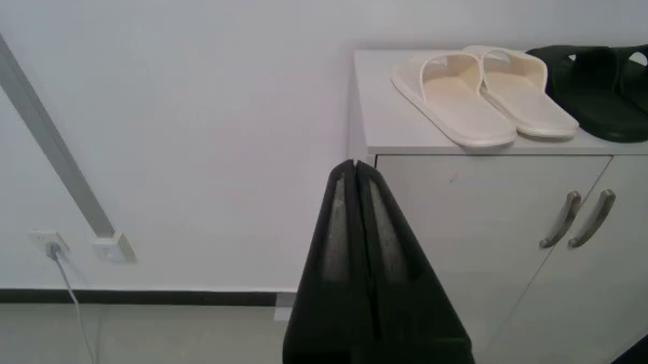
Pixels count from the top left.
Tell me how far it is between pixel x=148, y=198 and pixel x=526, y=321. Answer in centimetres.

69.7 centimetres

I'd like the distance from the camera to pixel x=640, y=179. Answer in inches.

13.4 inches

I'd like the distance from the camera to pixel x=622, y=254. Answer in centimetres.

41.3 centimetres

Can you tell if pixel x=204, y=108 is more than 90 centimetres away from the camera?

Nope

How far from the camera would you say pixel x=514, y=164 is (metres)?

0.323 metres

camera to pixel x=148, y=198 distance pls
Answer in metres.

0.689 metres

